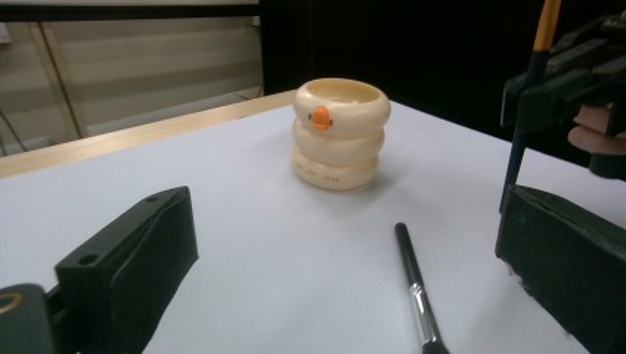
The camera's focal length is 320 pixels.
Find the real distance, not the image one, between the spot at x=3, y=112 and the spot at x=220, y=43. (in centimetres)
91.7

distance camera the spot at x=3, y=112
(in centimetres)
111.5

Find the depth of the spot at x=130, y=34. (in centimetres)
131.4

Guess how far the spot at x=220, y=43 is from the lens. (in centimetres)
162.2

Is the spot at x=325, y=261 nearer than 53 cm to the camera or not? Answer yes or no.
yes

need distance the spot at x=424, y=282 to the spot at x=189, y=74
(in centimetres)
159.7

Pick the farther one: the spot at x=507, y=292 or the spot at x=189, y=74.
spot at x=189, y=74

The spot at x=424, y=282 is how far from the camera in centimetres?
25.7

